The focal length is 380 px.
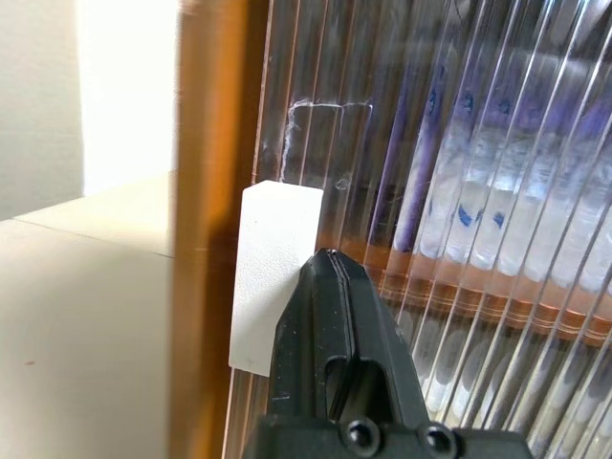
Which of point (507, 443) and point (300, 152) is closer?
point (507, 443)

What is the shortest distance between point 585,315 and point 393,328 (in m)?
0.08

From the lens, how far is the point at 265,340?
0.329 feet

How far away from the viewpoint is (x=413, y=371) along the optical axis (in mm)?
67

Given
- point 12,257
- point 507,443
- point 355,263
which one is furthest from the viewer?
point 12,257

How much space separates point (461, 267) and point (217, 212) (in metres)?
0.07

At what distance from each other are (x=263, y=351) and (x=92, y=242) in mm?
364

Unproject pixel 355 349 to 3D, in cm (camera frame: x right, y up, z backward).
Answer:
(0.9, -2.1, -6.7)

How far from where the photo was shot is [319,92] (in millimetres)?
104

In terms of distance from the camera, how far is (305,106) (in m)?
0.10

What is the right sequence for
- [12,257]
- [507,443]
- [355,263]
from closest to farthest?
[507,443], [355,263], [12,257]

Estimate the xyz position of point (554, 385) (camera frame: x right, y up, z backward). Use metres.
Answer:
(0.082, -0.051, -0.122)

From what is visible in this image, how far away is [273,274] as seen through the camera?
9.7 centimetres

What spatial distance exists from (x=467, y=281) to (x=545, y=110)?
2.06 inches

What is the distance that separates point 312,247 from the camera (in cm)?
9.7

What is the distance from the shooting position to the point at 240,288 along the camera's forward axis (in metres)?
0.10

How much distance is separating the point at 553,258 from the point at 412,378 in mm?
71

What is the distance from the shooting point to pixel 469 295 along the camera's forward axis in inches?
4.63

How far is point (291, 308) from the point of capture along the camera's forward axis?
0.268 feet

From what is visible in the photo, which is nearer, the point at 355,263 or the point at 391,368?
the point at 391,368

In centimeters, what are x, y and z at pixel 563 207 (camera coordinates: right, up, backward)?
(7.2, 0.7, -10.3)

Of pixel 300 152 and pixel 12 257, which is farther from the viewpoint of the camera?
pixel 12 257

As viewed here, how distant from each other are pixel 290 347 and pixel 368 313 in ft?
0.06
